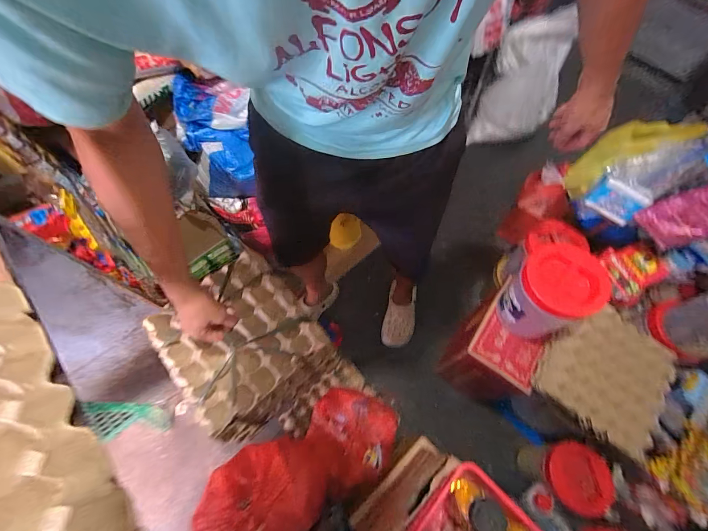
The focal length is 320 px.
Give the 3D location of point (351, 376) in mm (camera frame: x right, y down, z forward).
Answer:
(-10, 378, 1088)

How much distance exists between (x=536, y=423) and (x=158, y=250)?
1.113 metres

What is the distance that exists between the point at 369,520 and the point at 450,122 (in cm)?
77.7

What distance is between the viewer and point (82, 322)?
621 millimetres

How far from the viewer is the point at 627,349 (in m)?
0.762

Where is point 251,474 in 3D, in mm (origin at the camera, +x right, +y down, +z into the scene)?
(-236, 482, 735)

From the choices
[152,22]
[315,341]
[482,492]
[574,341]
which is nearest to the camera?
[152,22]

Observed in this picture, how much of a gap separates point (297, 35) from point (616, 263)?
3.058 ft

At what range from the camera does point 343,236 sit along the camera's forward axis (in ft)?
4.328

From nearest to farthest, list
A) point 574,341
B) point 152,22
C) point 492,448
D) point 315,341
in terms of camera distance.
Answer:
point 152,22 < point 315,341 < point 574,341 < point 492,448

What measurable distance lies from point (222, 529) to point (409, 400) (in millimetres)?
660

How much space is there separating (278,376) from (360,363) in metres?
0.622

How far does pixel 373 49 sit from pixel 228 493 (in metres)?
0.877

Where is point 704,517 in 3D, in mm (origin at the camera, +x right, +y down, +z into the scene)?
(782, 562, 712)

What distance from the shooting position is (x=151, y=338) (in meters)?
0.661

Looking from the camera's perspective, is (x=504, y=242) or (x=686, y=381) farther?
(x=504, y=242)

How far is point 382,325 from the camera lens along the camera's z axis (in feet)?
3.990

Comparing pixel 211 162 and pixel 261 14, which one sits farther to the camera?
pixel 211 162

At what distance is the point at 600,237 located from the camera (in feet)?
3.018

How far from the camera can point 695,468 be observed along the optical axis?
0.728m

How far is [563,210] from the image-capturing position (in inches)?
46.11

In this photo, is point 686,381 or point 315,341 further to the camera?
point 686,381

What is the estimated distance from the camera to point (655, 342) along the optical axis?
0.782 metres
